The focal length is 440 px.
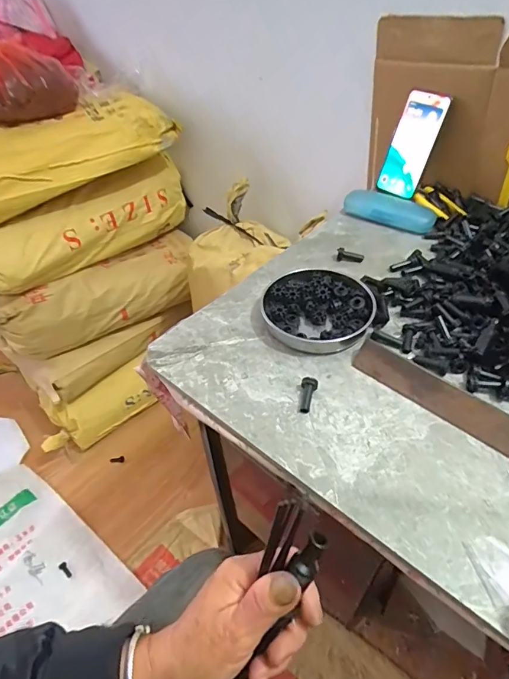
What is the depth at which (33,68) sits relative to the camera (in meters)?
0.963

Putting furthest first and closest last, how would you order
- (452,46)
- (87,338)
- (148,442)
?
(148,442) → (87,338) → (452,46)

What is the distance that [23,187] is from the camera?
3.091 ft

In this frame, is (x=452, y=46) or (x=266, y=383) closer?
(x=266, y=383)

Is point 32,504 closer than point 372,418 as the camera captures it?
No

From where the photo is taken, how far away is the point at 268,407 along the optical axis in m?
0.468

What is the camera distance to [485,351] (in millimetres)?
473

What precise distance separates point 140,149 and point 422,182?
66.8cm

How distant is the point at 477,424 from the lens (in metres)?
0.427

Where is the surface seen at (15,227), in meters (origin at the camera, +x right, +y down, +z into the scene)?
(-0.525, -0.246, 0.981)

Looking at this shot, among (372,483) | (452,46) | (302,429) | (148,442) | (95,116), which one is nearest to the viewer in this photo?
(372,483)

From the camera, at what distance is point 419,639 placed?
3.173 feet

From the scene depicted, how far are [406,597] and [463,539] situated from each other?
0.802 metres

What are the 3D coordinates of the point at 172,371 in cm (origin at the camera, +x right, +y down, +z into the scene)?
(-9.6, 3.8, 51.7)

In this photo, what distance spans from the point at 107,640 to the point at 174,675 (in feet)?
0.190

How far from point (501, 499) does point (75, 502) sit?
1188mm

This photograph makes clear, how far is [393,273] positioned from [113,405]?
98.8 centimetres

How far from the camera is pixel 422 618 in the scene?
985 mm

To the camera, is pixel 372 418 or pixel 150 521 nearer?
pixel 372 418

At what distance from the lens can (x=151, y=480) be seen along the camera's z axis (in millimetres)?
1289

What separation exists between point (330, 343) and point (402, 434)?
0.426 ft

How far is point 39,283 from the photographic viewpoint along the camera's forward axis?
1.045 metres

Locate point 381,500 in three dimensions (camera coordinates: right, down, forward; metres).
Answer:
(0.115, 0.147, 0.392)
